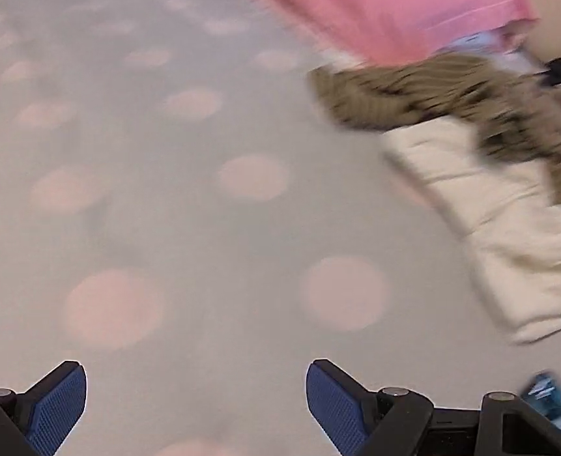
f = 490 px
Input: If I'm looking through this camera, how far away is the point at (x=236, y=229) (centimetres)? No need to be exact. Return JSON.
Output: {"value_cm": 41}
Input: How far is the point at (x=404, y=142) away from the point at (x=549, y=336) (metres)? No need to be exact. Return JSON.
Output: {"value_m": 0.24}
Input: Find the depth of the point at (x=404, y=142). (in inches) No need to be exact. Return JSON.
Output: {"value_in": 19}
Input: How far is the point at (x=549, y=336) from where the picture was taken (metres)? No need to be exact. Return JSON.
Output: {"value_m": 0.37}
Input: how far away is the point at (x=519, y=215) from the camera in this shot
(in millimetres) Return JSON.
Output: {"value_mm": 398}
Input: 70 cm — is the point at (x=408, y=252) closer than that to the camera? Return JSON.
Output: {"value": true}
